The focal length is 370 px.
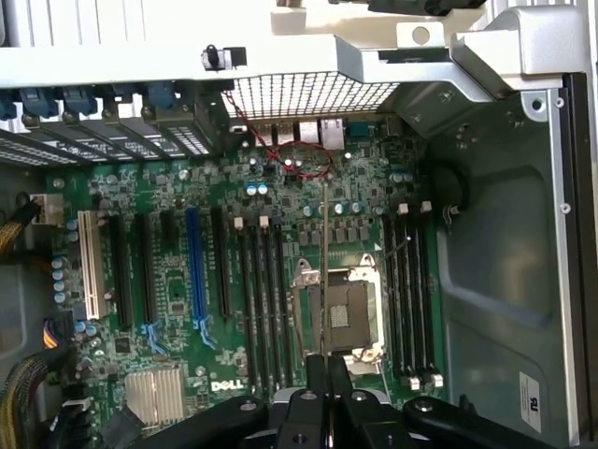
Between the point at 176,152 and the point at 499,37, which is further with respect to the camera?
the point at 176,152

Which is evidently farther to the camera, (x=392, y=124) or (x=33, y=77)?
(x=392, y=124)

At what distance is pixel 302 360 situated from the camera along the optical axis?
31.6 centimetres

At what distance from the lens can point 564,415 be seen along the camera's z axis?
18.0cm

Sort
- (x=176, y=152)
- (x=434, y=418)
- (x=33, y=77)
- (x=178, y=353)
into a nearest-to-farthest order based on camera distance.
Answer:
(x=434, y=418)
(x=33, y=77)
(x=176, y=152)
(x=178, y=353)

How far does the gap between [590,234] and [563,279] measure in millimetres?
25

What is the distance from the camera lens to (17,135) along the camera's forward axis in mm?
208

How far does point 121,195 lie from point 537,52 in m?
0.298

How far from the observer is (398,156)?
32.3 centimetres

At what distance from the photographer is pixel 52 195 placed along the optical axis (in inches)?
11.36

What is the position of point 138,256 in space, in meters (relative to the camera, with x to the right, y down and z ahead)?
(-0.133, 0.023, 0.306)

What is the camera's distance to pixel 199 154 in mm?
299

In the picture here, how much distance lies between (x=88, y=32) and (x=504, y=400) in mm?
437

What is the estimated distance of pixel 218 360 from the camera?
312mm

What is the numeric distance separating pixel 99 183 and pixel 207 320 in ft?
0.476

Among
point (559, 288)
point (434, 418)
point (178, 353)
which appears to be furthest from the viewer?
point (178, 353)

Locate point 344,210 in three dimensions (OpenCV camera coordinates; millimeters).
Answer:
(40, -15, 319)

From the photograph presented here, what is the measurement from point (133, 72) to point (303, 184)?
0.588 feet

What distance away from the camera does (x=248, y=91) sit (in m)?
0.220

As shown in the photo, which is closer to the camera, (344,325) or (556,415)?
(556,415)

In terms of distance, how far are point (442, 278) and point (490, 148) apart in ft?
0.429

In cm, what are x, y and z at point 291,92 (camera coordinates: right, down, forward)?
(-0.5, -8.5, 22.9)

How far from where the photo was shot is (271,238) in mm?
312
